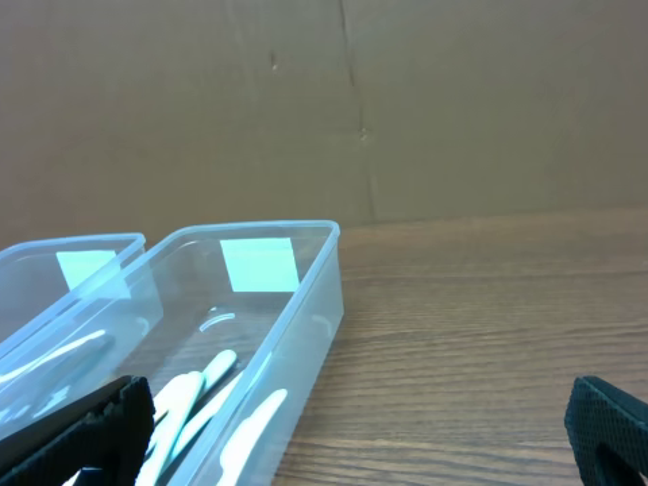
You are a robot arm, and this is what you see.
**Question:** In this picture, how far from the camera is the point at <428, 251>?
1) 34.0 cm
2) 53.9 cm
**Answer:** 2

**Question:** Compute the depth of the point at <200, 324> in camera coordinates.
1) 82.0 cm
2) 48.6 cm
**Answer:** 2

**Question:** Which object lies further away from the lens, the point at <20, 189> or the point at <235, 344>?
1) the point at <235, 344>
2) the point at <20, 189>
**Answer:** 2

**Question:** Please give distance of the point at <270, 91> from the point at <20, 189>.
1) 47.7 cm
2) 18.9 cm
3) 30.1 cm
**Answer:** 1

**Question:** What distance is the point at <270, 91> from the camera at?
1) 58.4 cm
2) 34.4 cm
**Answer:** 1

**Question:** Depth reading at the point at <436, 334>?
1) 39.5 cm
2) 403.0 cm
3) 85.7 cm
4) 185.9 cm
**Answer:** 1

